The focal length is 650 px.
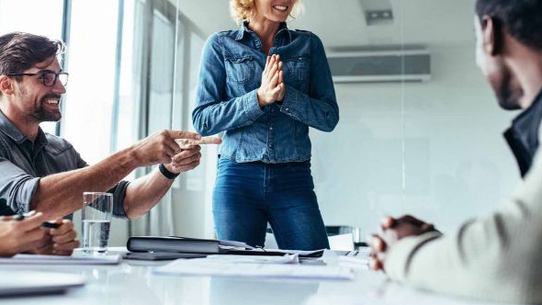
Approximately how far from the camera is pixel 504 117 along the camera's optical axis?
4.74 meters

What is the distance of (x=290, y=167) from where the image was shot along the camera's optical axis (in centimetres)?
245

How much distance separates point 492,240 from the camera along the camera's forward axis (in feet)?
2.20

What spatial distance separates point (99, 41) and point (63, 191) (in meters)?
3.17

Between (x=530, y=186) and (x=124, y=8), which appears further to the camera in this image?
(x=124, y=8)

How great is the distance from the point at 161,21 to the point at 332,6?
4.47ft

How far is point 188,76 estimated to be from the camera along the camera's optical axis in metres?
5.24

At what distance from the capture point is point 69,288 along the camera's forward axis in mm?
803

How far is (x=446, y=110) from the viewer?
15.6ft

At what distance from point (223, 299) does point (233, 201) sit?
5.20 feet

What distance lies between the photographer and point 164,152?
88.9 inches

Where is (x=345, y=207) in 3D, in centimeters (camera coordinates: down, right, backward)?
(41, 56, -488)

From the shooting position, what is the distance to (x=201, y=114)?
2518mm

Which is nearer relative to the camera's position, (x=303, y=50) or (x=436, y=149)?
(x=303, y=50)

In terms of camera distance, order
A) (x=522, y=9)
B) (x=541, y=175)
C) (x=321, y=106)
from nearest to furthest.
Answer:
(x=541, y=175) → (x=522, y=9) → (x=321, y=106)

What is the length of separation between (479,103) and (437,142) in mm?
418

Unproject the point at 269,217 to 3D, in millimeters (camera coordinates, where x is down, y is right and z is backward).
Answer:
(237, -5, -2407)

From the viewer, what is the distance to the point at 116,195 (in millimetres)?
2386

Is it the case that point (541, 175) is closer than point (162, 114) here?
Yes

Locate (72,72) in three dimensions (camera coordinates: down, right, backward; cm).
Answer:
(-59, -147, -482)

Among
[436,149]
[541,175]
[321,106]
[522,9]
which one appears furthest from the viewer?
[436,149]

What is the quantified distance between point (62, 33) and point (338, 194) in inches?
92.0

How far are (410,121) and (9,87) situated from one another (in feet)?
10.2
